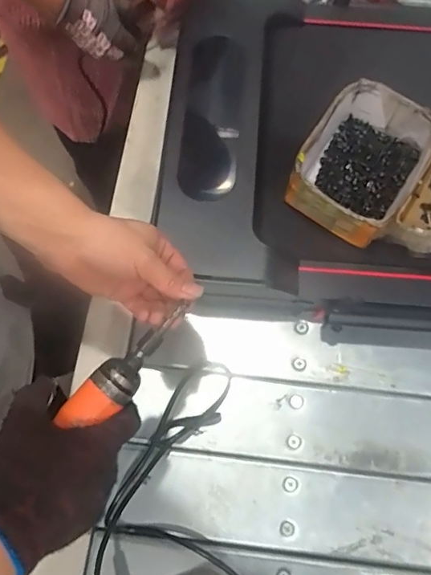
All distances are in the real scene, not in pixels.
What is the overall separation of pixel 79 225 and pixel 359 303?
35.1cm

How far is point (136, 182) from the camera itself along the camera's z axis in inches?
28.79

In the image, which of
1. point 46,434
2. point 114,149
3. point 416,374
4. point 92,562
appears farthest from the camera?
point 114,149

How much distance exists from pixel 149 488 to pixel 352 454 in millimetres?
257

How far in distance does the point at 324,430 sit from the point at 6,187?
1.519ft

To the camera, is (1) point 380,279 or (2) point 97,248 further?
(1) point 380,279

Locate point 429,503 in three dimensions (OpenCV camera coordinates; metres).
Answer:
(0.265, 0.267, 0.587)

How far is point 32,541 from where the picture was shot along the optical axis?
0.362 m

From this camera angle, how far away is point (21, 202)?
40.4cm

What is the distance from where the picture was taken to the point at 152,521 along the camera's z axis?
0.586 m

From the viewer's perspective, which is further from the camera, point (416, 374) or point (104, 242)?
point (416, 374)

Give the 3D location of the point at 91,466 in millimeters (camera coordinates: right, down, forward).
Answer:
(-99, 143, 388)

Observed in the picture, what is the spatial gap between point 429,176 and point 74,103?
28.10 inches

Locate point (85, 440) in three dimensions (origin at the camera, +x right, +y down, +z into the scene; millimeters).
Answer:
(-107, 125, 399)

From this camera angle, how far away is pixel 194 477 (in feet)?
1.979

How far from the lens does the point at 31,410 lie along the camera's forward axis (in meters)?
0.395

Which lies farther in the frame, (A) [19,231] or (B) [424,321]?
(B) [424,321]

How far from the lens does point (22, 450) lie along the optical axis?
0.370 metres

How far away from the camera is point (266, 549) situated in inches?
22.63

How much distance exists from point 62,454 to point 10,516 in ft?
0.175

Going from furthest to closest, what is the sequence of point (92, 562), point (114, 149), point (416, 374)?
1. point (114, 149)
2. point (416, 374)
3. point (92, 562)

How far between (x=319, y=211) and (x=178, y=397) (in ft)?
0.988

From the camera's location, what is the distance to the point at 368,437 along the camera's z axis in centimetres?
60.9
